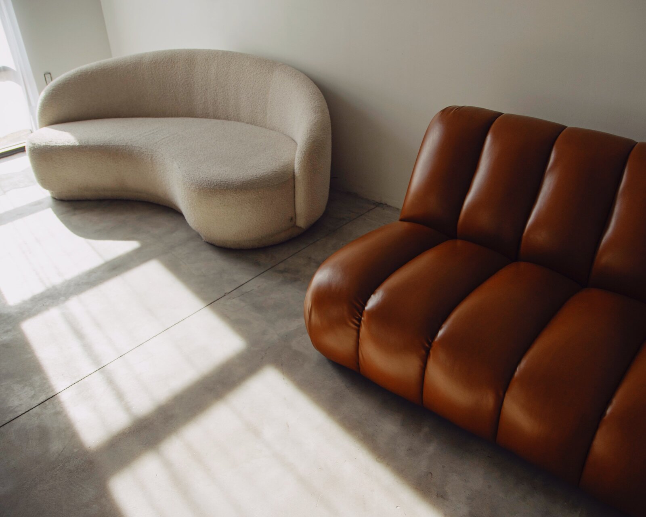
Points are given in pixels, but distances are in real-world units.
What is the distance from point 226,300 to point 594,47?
1777 millimetres

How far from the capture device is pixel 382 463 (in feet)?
5.03

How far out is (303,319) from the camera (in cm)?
211

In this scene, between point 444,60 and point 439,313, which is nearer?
point 439,313

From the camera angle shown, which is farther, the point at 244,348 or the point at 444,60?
the point at 444,60

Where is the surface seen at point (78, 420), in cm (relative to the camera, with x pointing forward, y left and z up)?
(169, 80, -53)

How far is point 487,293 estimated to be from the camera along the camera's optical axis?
1.60m

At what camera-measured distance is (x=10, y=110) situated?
3854 millimetres

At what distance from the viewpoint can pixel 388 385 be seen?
5.44 ft

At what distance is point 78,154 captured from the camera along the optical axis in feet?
9.32

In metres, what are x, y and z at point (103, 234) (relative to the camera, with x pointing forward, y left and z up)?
(2.70, 1.15, 0.13)

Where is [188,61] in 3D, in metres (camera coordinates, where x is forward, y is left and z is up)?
(3.19, 0.83, 1.22)

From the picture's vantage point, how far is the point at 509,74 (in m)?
2.24

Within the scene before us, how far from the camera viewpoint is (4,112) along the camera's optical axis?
3816 millimetres

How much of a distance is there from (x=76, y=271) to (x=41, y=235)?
46cm

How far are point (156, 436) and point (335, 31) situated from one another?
2.17 m

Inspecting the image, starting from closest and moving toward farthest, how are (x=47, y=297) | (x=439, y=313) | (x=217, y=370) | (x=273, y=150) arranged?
(x=439, y=313) < (x=217, y=370) < (x=47, y=297) < (x=273, y=150)

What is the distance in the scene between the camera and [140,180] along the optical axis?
114 inches

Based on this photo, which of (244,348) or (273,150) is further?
(273,150)

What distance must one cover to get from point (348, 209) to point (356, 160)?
0.30 metres

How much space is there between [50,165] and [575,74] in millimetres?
2656

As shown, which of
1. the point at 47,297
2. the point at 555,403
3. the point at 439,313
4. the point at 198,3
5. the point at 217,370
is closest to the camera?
the point at 555,403

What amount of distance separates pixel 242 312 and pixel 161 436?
2.11ft
